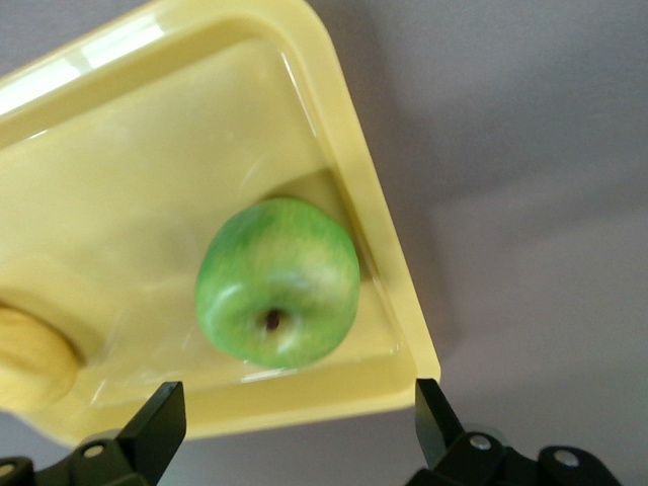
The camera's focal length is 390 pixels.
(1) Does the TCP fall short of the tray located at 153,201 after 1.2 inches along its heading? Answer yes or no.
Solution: yes
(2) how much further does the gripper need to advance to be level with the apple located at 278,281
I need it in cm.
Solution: about 0.9 centimeters
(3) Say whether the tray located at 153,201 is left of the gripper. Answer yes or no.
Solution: yes
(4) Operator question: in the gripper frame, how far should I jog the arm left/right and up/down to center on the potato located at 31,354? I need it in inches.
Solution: left: 7.7 inches and down: 1.2 inches
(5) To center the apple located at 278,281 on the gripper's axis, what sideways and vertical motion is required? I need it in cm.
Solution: left: 0.9 centimeters and up: 4.3 centimeters
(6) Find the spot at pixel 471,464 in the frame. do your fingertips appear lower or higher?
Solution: higher
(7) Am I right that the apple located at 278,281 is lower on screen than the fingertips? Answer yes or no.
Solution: no
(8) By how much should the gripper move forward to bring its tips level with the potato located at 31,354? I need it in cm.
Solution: about 10.8 centimeters
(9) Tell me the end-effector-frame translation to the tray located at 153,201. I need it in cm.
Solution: left: 8.7 centimeters, up: 7.7 centimeters and forward: 6.9 centimeters
